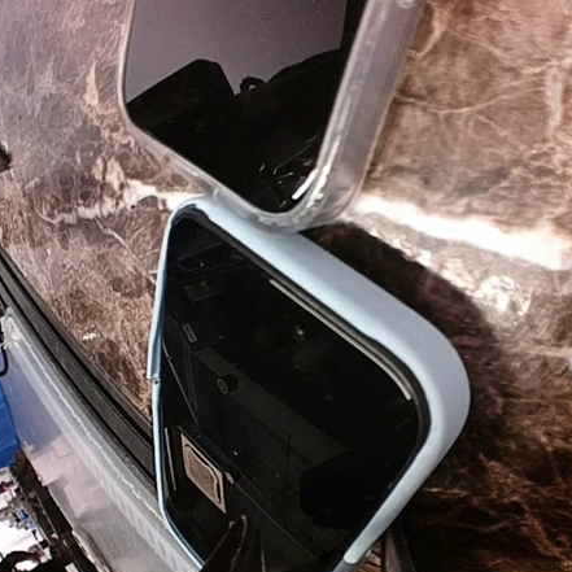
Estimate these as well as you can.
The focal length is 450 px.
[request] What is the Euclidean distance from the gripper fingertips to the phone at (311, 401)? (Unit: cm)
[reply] 3.9 cm
